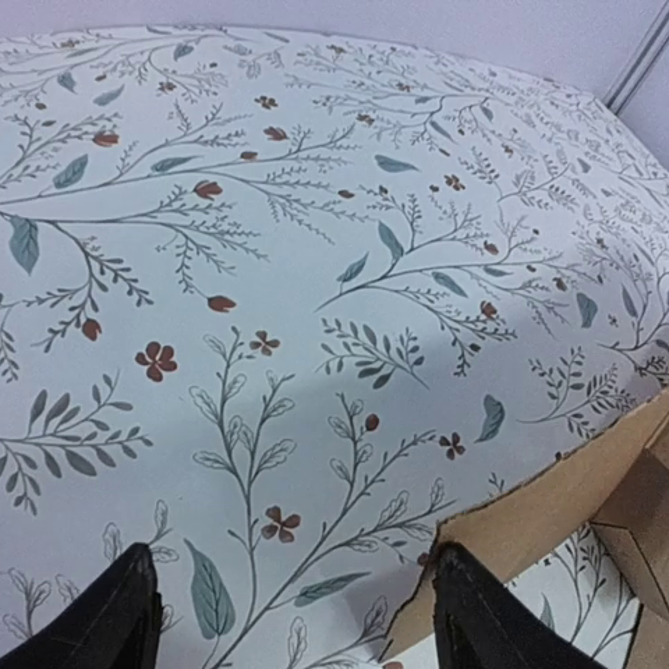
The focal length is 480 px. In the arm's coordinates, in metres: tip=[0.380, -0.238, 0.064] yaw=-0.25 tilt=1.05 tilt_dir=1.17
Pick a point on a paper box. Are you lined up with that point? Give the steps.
Paper box: pixel (657, 484)
Going straight down, the gripper lands at: (249, 586)
Offset right in the picture ≈ 0.138 m
Offset up in the picture ≈ 0.019 m
Picture right, in the arm's axes = (cos(yaw), sin(yaw)) = (cos(-0.25), sin(-0.25)) = (0.969, -0.247)
Picture up, in the arm's axes = (-sin(yaw), cos(yaw)) = (0.247, 0.969)
Move = offset right · picture right + offset up · picture up = 0.138 · (0.969, -0.247) + 0.019 · (0.247, 0.969) = (0.138, -0.016) m
New position = tip + move = (0.380, -0.238) + (0.138, -0.016) = (0.518, -0.254) m
Length of the move = √(0.138² + (-0.016)²) = 0.139 m
Lined up (within 0.02 m)? 0.139 ≥ 0.02, so no
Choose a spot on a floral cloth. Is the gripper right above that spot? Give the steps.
Floral cloth: pixel (239, 300)
Going straight down, the gripper lands at: (249, 586)
Offset right in the picture ≈ -0.010 m
Offset up in the picture ≈ 0.119 m
Picture right, in the arm's axes = (cos(yaw), sin(yaw)) = (cos(-0.25), sin(-0.25)) = (0.969, -0.247)
Picture up, in the arm's axes = (-sin(yaw), cos(yaw)) = (0.247, 0.969)
Move = offset right · picture right + offset up · picture up = -0.010 · (0.969, -0.247) + 0.119 · (0.247, 0.969) = (0.020, 0.118) m
New position = tip + move = (0.380, -0.238) + (0.020, 0.118) = (0.400, -0.120) m
Length of the move = √(0.020² + 0.118²) = 0.120 m
Lined up (within 0.02 m)? 0.120 ≥ 0.02, so no
